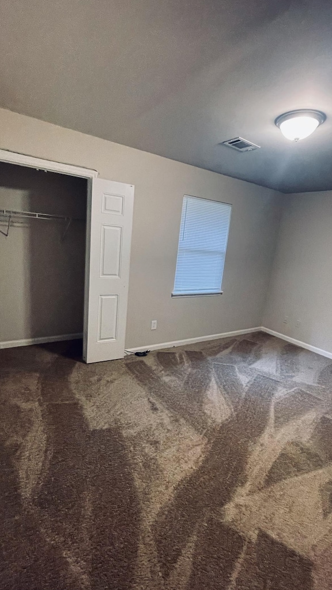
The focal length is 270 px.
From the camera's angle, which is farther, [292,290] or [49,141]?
[292,290]

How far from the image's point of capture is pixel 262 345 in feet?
14.7

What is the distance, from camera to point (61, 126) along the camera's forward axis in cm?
263

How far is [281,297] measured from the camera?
4887 mm

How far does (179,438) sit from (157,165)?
2.94 meters

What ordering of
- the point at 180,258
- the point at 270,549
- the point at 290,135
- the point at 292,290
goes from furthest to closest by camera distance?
the point at 292,290, the point at 180,258, the point at 290,135, the point at 270,549

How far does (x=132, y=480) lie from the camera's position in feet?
5.82

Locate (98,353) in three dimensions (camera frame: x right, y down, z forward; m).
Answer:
(-0.82, 0.71, 3.30)

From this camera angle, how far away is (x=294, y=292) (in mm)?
4669

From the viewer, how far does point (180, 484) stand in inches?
70.0

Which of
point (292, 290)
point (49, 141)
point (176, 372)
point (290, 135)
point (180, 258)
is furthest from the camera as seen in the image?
point (292, 290)

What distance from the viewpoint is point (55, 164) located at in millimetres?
2680

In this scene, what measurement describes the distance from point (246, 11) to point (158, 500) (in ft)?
8.47

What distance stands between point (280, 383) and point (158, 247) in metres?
2.24

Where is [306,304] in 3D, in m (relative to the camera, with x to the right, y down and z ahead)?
(2.33, 0.15, 4.50)

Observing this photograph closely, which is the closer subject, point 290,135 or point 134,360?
point 290,135

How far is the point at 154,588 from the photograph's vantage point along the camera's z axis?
4.08 ft

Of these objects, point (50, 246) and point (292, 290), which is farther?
point (292, 290)

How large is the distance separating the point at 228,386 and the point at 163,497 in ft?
5.21

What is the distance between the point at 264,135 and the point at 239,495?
286 cm

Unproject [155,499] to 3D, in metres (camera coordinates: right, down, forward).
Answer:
(-0.07, 1.26, 1.66)

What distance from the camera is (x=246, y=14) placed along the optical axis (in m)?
1.22

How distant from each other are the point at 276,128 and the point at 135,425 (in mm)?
2769
